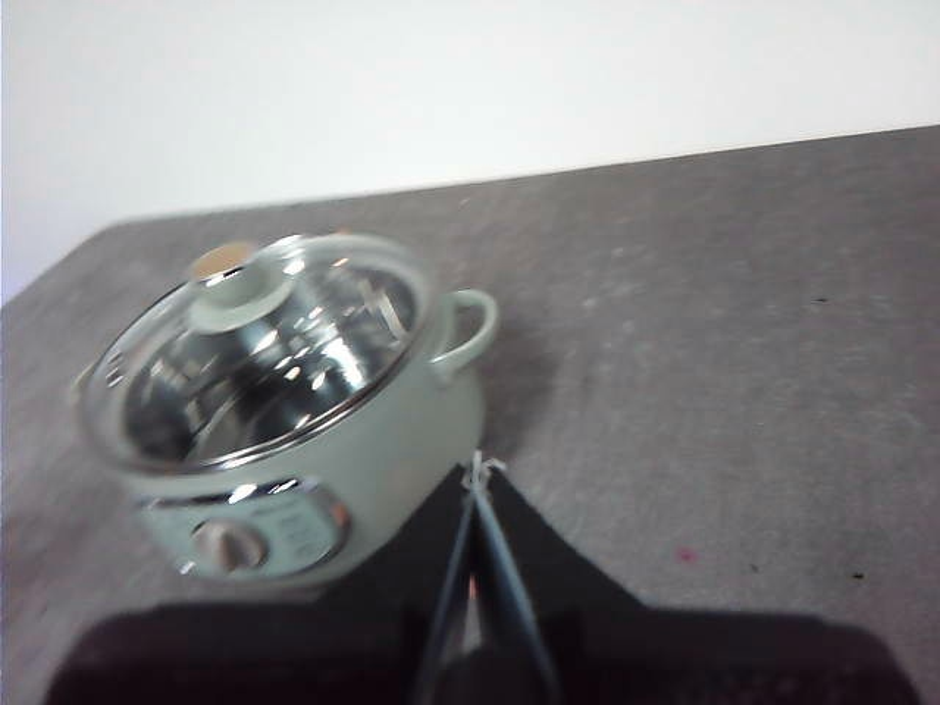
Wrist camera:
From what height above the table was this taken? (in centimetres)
36.2

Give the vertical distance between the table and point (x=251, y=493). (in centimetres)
11.4

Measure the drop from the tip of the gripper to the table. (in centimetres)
26.0

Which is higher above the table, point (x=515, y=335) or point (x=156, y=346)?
point (x=156, y=346)

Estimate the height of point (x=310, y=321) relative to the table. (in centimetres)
9.1

